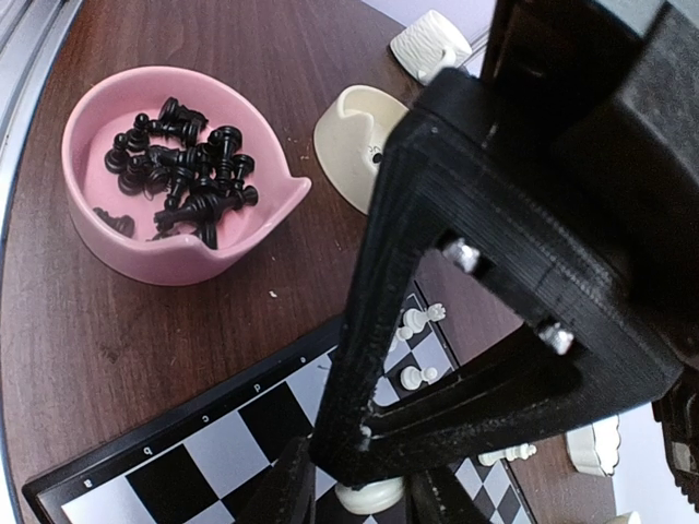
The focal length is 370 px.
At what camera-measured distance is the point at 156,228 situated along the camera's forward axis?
6.73 inches

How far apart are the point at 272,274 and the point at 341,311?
54mm

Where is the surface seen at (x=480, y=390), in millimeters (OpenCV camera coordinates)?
(29, 31, 80)

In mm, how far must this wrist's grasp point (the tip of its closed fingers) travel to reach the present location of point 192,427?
94

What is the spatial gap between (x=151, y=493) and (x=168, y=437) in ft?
0.091

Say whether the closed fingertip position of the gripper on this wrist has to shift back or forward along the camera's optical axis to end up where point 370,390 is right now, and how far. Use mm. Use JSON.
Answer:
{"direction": "back", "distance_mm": 21}

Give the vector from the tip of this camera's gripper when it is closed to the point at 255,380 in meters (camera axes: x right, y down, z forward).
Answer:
(-0.051, 0.006, 0.081)

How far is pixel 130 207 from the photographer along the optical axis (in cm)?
17.0

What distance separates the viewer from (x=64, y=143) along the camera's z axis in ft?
0.422

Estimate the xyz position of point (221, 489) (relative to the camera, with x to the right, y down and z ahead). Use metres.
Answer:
(-0.061, 0.105, 0.138)

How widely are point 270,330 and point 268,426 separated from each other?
0.059 metres

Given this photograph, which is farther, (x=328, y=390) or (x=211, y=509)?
(x=211, y=509)

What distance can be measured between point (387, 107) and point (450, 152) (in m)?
0.320

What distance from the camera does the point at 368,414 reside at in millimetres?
79

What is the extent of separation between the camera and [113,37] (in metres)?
0.206

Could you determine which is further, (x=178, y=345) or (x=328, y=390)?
(x=178, y=345)

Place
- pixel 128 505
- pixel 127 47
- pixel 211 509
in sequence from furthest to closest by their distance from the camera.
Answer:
pixel 127 47 > pixel 211 509 > pixel 128 505

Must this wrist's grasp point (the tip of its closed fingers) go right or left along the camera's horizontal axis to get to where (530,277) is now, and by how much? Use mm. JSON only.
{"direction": "right", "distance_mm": 24}

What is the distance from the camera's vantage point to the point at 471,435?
0.064 m

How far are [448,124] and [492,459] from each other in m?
0.277

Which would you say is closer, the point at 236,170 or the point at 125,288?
the point at 125,288

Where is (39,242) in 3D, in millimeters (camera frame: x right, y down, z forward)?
(-158, -8, 139)

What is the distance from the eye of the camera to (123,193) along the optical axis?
6.68 inches

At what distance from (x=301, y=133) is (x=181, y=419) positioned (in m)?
0.234

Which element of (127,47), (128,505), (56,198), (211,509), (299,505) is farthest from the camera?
(127,47)

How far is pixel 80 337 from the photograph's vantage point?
139 millimetres

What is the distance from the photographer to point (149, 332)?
164 mm
